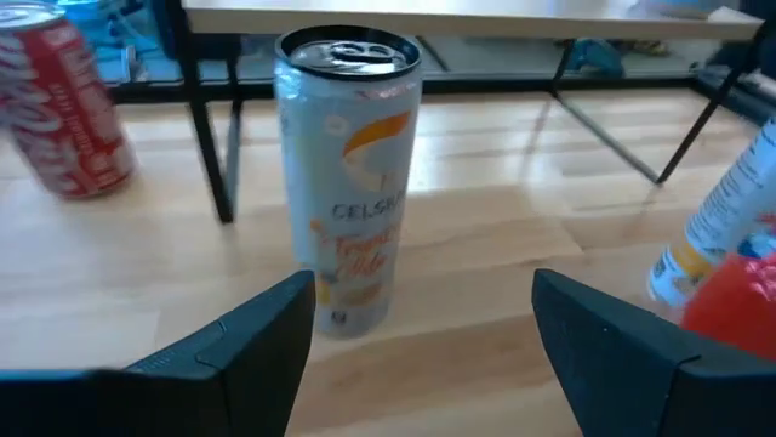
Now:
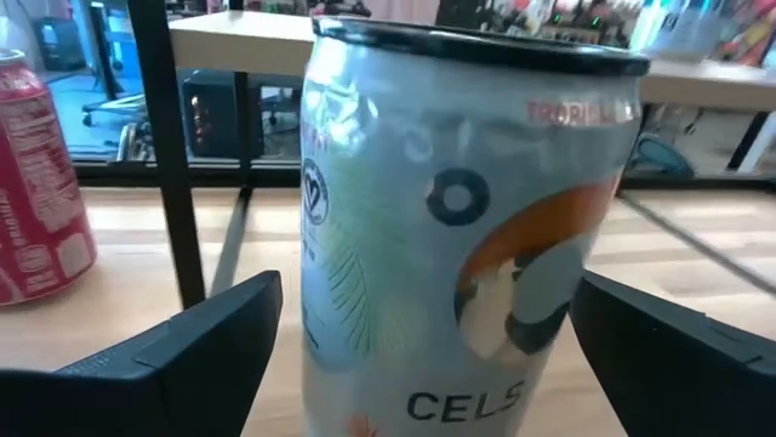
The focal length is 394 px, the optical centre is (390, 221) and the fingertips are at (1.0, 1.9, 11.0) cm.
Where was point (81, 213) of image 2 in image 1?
[122, 128]
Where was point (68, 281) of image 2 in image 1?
[122, 178]
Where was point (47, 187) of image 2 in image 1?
[99, 111]
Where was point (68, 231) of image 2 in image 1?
[117, 142]
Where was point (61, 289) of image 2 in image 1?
[118, 184]
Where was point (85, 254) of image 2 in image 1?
[129, 159]
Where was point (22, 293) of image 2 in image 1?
[95, 187]
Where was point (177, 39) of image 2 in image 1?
[190, 15]
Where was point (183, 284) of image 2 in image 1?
[210, 178]
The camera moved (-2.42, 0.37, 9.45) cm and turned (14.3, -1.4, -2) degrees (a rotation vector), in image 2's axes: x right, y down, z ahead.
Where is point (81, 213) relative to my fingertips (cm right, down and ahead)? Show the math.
Match in image 1: (122, 128)
Lens distortion: small
Corrected for the turn = (122, 128) rotated by (-14.3, 1.4, 2) degrees = (145, 220)
Shift in x = 145 - 81 = 64 px
Pixels from centre = 145 - 390 = -245 px
Depth = (focal length * move right - pixels from centre * move ahead) / shift = (394 * (-2.42) - (-245) * 9.45) / 64 = (-953.48 - (-2315.25)) / 64 = 1361.77 / 64 = 21.3 cm
Right of the camera: about -16.9 cm
Down from the camera: about -0.5 cm
Offset = (right, down, depth) - fingertips = (-16.9, -0.5, 21.3) - (1.0, 1.9, 11.0) = (-17.9, -2.4, 10.3) cm
Is that point where the fingertips would close? no
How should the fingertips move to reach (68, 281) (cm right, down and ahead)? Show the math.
Match in image 1: (122, 178)
Lens distortion: small
Corrected for the turn = (122, 178) rotated by (-14.3, 1.4, 2) degrees = (135, 268)
Shift in x = 135 - 68 = 67 px
Pixels from centre = 135 - 390 = -255 px
Depth = (focal length * move right - pixels from centre * move ahead) / shift = (394 * (-2.42) - (-255) * 9.45) / 67 = (-953.48 - (-2409.75)) / 67 = 1456.27 / 67 = 21.7 cm
Right of the camera: about -18.0 cm
Down from the camera: about 3.3 cm
Offset = (right, down, depth) - fingertips = (-18.0, 3.3, 21.7) - (1.0, 1.9, 11.0) = (-19.0, 1.4, 10.7) cm
Is that point where the fingertips would close? no
